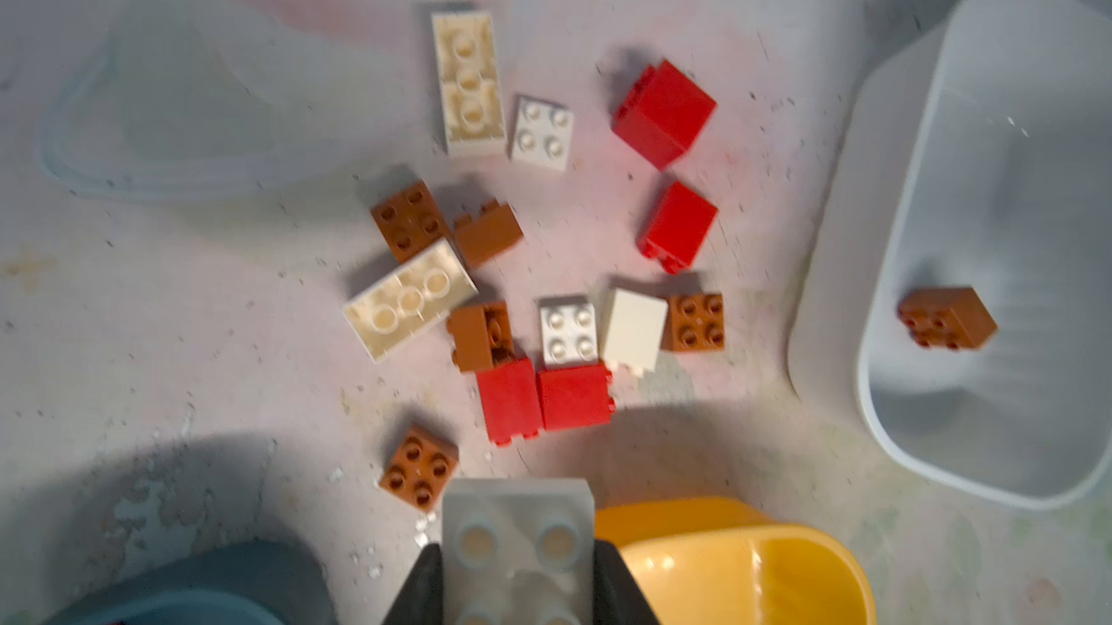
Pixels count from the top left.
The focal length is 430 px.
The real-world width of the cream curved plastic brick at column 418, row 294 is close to 3.3 cm.
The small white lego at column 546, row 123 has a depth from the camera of 24.9 cm.
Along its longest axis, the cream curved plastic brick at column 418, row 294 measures 6.5 cm.
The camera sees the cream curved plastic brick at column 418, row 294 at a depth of 22.9 cm.
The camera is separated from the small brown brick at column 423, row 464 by 23.1 cm.
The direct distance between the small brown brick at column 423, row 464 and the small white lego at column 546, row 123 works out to 19.1 cm.
